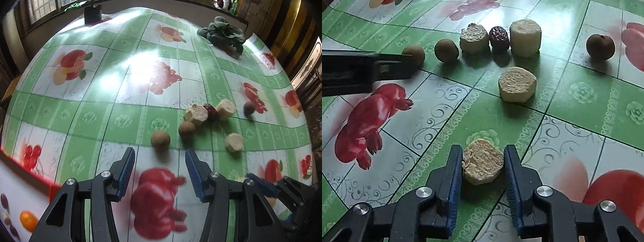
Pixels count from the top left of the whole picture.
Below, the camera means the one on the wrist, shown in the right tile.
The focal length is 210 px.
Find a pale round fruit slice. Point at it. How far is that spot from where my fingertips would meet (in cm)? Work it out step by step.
Where the fingertips would meet: pixel (480, 156), depth ≈ 12.9 cm
Pale round fruit slice: pixel (483, 165), depth ≈ 11.3 cm
Ahead = object depth − fingertip depth = 11.3 − 12.9 = -1.6 cm
Right of the fingertips ≈ 0.1 cm
Down from the fingertips ≈ 0.1 cm
Total distance = √(ahead² + right² + down²) = √((-1.6)² + 0.1² + 0.1²) = 1.6 cm
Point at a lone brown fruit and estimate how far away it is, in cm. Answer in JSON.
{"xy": [600, 46], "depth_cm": 15.1}
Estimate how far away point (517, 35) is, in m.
0.165
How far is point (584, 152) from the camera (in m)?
0.121
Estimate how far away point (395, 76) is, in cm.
14.3
